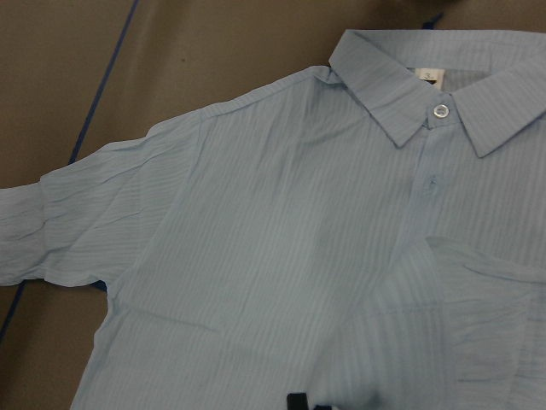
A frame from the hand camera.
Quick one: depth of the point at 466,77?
Roughly 35.2 centimeters
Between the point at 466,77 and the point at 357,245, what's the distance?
Roughly 17.9 centimeters
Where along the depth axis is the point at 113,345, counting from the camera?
Roughly 40.7 centimeters
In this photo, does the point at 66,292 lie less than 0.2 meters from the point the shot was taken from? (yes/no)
No
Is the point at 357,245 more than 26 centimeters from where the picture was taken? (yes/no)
Yes
